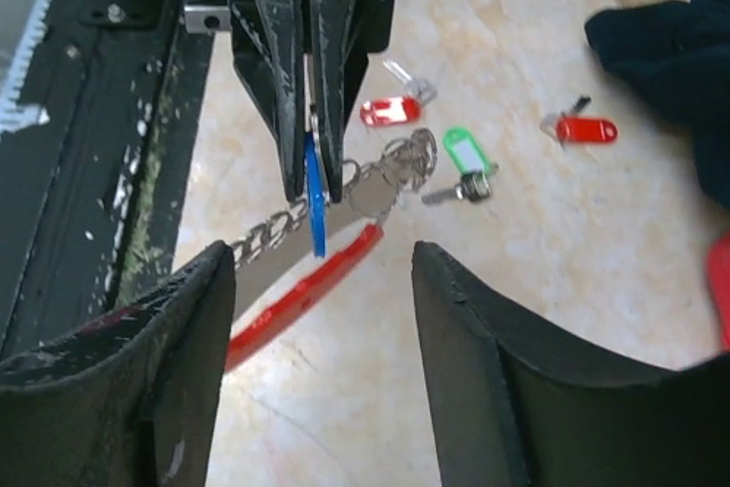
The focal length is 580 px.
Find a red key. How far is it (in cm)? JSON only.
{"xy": [403, 108], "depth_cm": 45.8}
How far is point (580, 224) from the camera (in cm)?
41.6
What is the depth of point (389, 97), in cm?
46.9
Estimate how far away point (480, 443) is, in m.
0.079
